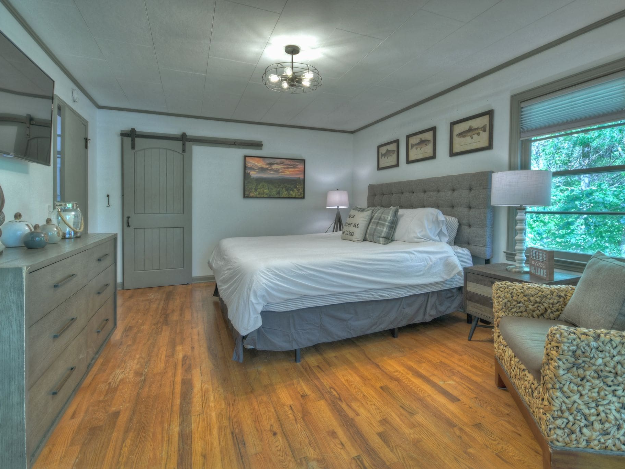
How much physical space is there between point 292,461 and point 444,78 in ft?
11.3

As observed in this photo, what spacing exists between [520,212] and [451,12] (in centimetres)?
155

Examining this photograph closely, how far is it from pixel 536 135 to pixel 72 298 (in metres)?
3.56

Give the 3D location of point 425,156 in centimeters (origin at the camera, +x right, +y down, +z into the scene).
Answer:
(140, -95, 391)

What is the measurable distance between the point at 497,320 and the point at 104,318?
2.74 meters

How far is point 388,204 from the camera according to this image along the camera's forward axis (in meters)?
4.41

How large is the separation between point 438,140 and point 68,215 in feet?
11.9

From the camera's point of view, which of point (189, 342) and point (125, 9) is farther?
point (189, 342)

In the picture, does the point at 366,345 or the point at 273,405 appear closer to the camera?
the point at 273,405

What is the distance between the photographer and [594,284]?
1.47 metres

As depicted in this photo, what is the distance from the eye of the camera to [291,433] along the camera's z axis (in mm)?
1571

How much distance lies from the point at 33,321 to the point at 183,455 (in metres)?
0.84

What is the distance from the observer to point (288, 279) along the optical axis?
2183mm

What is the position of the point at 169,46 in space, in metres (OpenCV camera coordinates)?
(-1.16, -1.52, 2.65)

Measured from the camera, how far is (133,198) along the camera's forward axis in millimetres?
4466

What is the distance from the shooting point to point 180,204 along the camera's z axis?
468 centimetres

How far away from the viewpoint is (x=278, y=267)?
2180mm

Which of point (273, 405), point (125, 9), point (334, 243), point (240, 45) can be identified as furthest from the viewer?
point (334, 243)

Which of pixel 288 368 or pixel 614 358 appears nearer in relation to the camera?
pixel 614 358

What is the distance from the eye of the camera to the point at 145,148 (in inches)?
177

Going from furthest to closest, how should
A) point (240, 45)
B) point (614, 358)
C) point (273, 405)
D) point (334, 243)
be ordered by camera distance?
point (334, 243), point (240, 45), point (273, 405), point (614, 358)

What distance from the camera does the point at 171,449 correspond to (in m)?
1.47

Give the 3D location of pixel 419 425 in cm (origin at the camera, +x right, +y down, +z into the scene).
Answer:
(54, 96, 160)
